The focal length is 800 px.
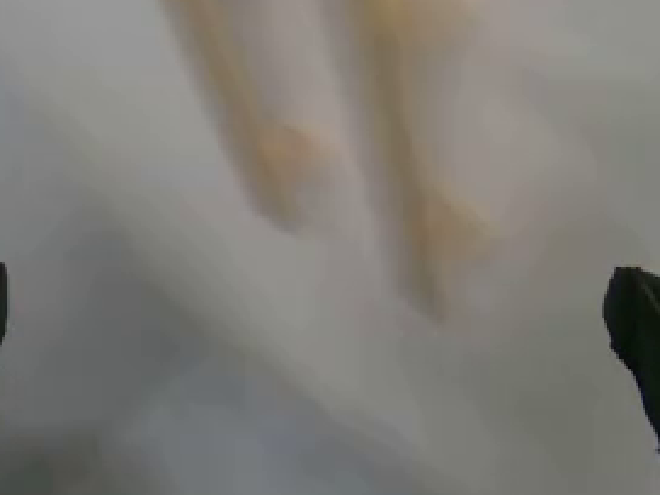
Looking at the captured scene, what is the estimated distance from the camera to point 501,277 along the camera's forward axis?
54.0cm

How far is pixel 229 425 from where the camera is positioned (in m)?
0.926

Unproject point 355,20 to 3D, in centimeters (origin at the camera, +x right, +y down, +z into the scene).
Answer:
(1.2, -11.9, 43.3)

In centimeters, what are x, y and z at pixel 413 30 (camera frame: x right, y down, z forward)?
(4.1, -11.0, 41.8)

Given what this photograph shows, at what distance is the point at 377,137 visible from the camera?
1.639 feet

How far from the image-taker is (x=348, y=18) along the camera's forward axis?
1.427ft

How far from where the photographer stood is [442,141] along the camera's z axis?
47.3 cm

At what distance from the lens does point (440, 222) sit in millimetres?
531

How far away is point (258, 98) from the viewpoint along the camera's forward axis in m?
0.535

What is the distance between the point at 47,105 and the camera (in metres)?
0.711

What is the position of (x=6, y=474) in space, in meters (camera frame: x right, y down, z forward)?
(-0.379, 0.266, 0.880)

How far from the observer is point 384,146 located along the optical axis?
50.1 centimetres
